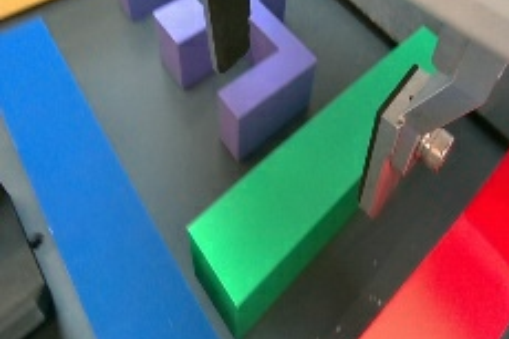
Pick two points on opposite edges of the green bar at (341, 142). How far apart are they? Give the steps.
Actual span ≈ 19.8 cm
Edges: (207, 292), (435, 38)
Span in the image = √((435 − 207)² + (292 − 38)²) = 341 px
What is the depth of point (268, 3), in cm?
26.5
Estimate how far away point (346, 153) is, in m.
0.186
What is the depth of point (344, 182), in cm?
17.7
